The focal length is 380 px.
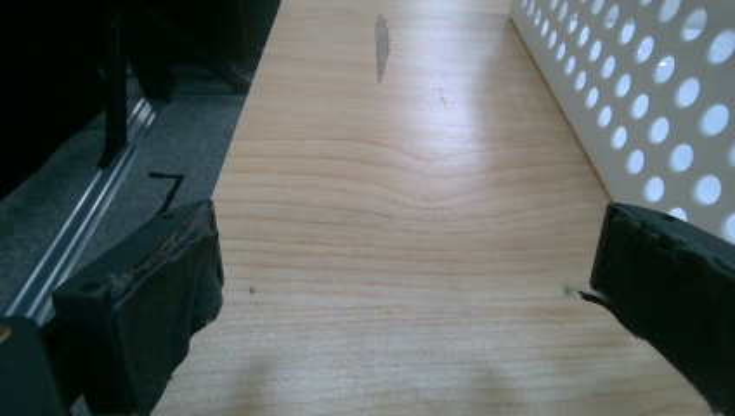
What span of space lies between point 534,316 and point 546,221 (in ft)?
0.15

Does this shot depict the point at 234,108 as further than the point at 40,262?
Yes

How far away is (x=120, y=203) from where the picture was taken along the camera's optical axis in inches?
37.08

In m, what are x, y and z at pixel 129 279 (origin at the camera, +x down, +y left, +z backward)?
(0.011, 0.037, -0.059)

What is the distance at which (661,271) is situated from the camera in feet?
0.24

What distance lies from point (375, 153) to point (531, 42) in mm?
151

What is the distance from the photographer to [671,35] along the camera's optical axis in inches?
5.33

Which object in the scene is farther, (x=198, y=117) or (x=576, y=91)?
(x=198, y=117)

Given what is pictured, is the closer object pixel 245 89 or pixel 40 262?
pixel 40 262

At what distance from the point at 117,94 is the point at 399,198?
44.30 inches

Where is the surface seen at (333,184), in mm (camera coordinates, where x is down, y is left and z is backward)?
(-10, 15, -163)

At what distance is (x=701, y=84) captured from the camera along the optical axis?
0.12 meters

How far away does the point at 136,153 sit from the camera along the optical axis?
3.475 ft

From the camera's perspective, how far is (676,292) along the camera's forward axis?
71mm

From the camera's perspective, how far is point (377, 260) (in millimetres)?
140

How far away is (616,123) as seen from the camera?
0.535ft
